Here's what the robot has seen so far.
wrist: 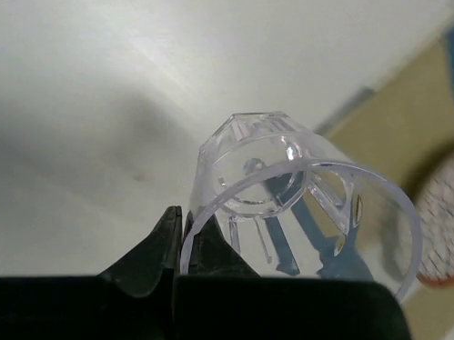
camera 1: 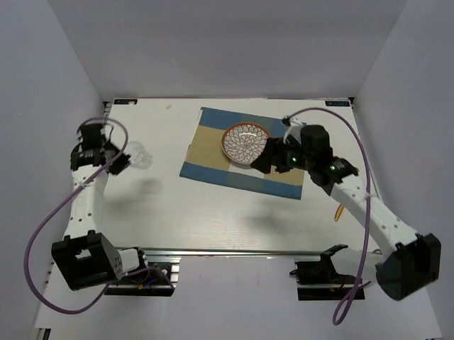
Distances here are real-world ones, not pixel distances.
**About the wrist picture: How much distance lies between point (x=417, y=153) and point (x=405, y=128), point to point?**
4.4 centimetres

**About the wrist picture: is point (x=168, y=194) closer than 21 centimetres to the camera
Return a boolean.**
false

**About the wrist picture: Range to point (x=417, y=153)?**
44.9 centimetres

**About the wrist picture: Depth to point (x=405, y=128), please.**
42.8 centimetres

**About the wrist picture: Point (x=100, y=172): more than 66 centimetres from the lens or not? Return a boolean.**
false

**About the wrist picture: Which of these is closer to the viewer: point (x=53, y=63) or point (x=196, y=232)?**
point (x=196, y=232)

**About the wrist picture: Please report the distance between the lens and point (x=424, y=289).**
54.8 centimetres

